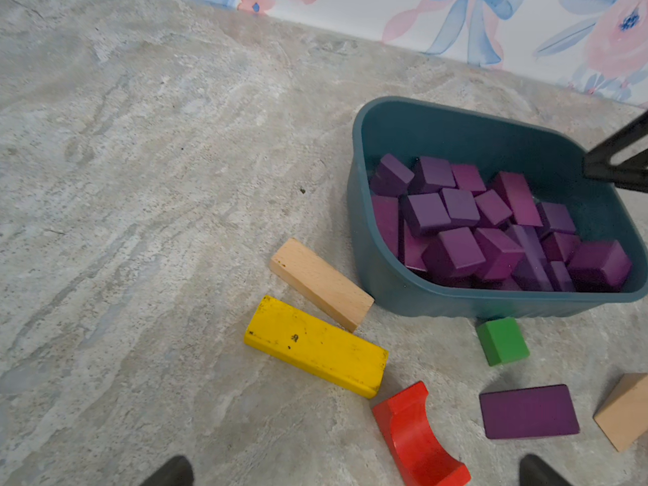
Where should a text box go to avoid covering the red arch block at (x=436, y=475), right or left?
Left.
If the yellow bar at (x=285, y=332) tows the red arch block at (x=436, y=475) behind it, which way is the pair heading in the image, right or left?
Left.
If the image's left-right axis were reversed, which side of the green block at (x=499, y=334) would the yellow bar be on: left or right?
Right.
